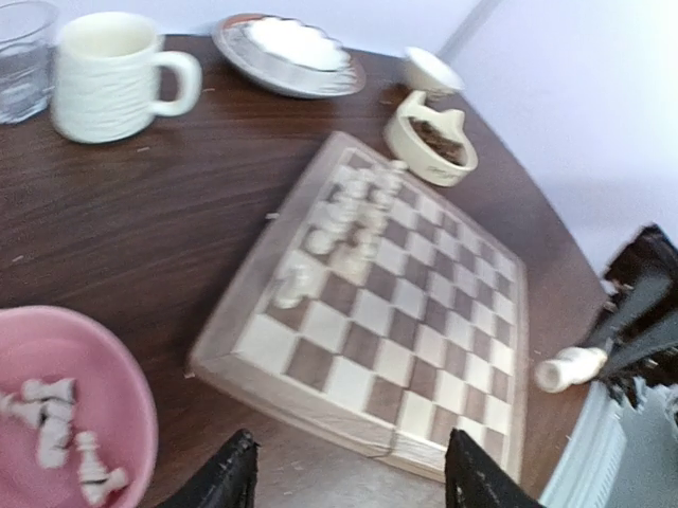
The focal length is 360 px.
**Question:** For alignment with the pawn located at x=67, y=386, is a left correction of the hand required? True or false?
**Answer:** true

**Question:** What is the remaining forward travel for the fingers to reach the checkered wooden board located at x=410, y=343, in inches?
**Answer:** 6.3

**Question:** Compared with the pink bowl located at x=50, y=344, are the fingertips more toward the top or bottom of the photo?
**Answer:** bottom

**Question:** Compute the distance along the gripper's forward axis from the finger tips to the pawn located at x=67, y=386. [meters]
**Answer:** 0.040

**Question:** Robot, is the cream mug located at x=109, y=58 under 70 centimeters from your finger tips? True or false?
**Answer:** true

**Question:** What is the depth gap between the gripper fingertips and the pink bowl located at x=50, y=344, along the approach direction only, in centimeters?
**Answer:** 5.8

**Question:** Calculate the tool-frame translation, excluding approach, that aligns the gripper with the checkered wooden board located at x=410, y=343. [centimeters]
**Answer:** 4.6 right and 8.2 down

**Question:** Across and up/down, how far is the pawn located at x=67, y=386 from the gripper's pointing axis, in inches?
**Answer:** 6.1 left and 1.3 down

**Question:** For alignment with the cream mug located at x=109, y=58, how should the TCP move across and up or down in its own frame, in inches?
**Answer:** 7.0 left and 5.7 up

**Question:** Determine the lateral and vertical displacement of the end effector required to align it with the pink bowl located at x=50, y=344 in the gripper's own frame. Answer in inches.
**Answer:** 7.0 left and 0.8 down

